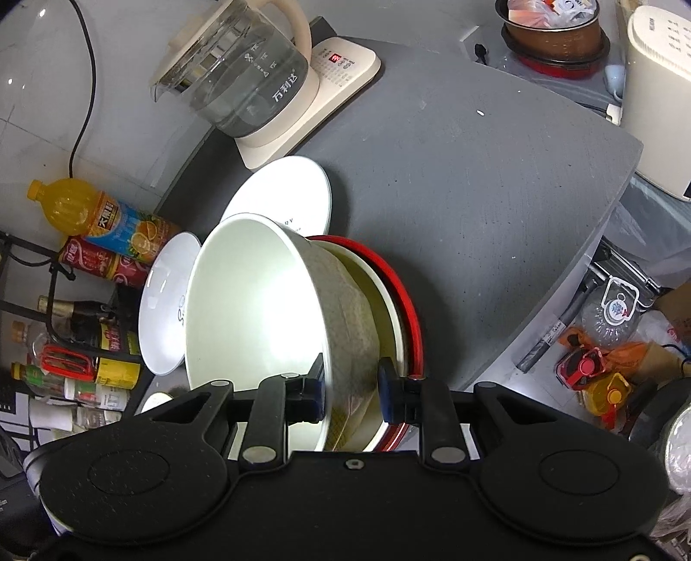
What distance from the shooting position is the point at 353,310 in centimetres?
12.5

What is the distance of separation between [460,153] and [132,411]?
2.047ft

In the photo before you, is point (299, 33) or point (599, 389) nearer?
point (299, 33)

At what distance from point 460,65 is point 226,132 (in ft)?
0.961

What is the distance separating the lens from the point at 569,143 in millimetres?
205

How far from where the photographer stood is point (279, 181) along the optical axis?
33.9 centimetres

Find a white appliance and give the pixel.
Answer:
[656, 86]

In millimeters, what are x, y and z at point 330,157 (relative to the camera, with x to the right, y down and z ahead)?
(-27, -142, 340)

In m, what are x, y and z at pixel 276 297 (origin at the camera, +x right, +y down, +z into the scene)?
(-0.049, 0.008, 0.200)

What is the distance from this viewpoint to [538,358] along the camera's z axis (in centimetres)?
77.2

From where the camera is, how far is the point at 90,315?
0.397 meters

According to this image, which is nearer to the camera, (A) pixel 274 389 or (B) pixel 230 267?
(A) pixel 274 389

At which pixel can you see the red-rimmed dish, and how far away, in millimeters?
(407,298), 161 millimeters

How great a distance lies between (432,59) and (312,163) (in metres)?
0.199

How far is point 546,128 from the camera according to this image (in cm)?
21.8

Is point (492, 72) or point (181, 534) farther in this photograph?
point (492, 72)

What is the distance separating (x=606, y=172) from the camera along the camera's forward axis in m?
0.184

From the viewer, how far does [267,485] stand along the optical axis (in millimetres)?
48

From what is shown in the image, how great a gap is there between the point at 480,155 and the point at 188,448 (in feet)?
0.922
